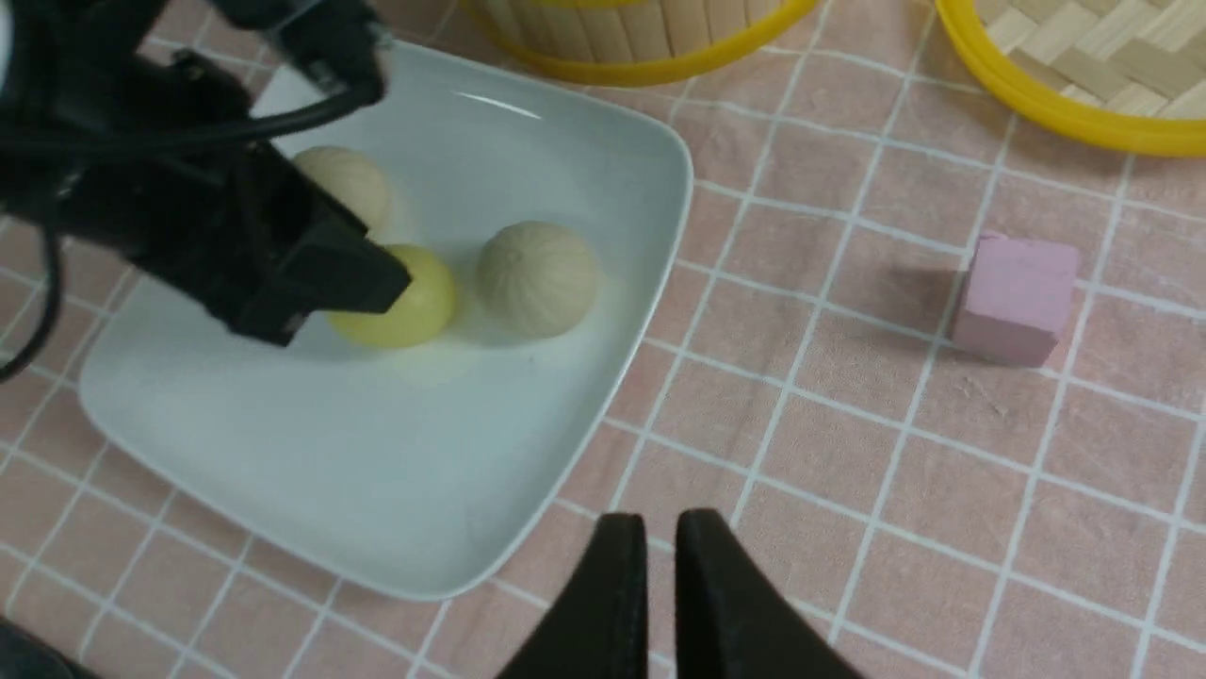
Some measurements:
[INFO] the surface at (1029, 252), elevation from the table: 3.4 cm
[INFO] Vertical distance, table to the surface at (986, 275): 3.5 cm
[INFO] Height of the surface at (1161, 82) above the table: 1.6 cm
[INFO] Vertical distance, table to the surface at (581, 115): 1.6 cm
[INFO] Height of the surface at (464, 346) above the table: 0.0 cm
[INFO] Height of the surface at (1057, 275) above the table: 3.5 cm
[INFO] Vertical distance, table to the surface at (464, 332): 0.0 cm
